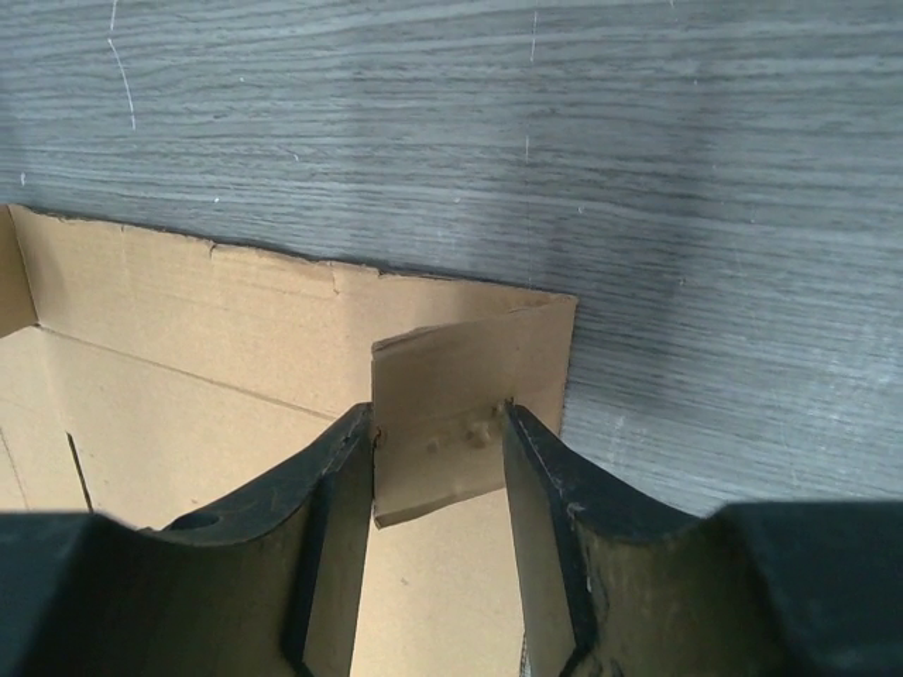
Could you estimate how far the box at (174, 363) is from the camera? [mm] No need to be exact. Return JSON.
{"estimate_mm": 232}
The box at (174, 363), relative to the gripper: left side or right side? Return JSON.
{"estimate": "left"}
